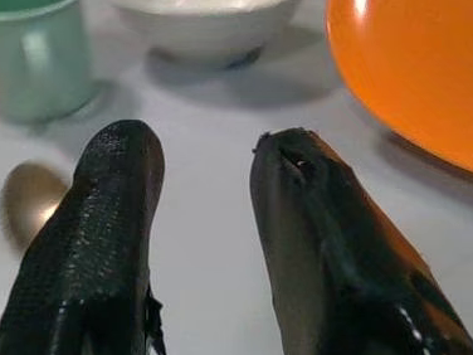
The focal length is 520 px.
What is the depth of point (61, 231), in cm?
6.7
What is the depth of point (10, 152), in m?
0.322
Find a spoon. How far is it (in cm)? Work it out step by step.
Location: (32, 200)
Endpoints: (3, 230), (51, 166)
Size in pixels = sqrt((51 - 3)**2 + (230 - 166)**2) = 80 px
Real size ~ 4.1 cm
Distance from the camera = focal length * real size / size in pixels = 520 * 4.1 / 80 = 26.6 cm
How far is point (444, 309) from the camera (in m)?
0.061
